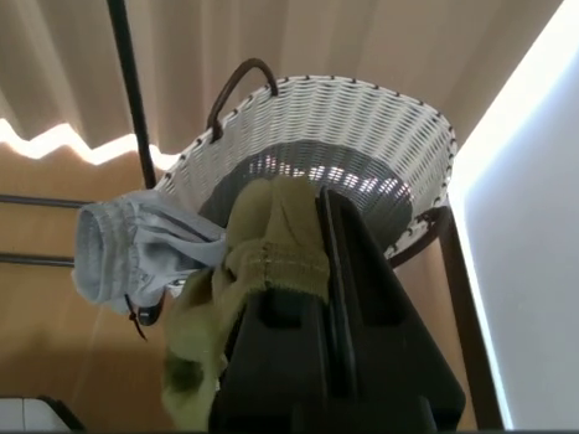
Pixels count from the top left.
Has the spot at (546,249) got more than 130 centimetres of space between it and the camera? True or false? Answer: False.
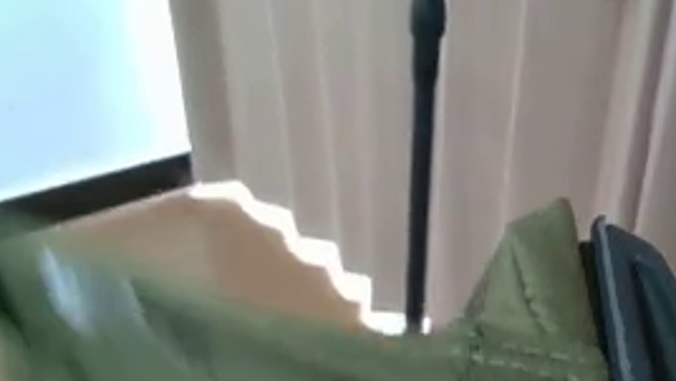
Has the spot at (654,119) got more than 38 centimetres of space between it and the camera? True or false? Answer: True.
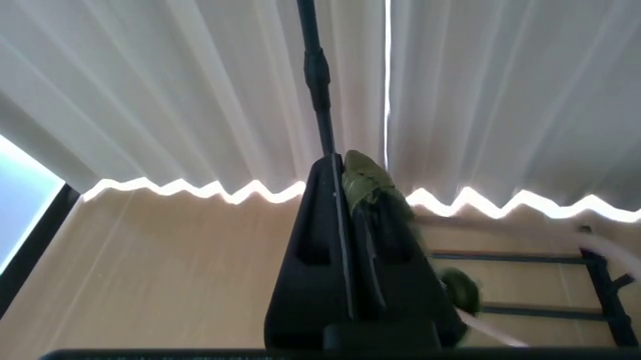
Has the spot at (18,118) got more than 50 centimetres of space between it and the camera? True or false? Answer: True.
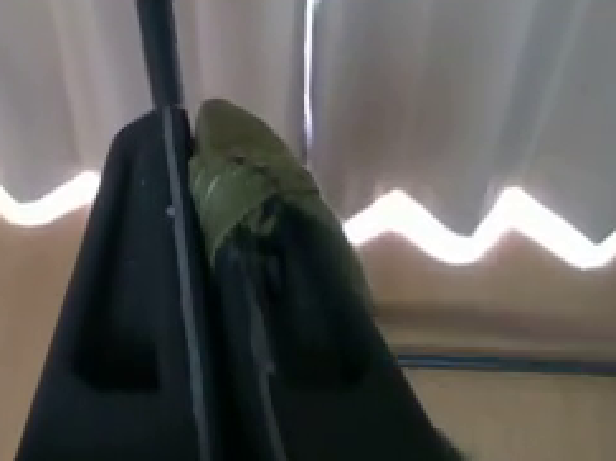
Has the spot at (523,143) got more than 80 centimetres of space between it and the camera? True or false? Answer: True.
